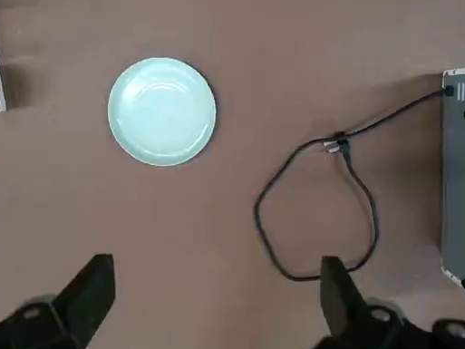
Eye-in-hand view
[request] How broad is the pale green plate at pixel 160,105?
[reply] ~18.4 centimeters
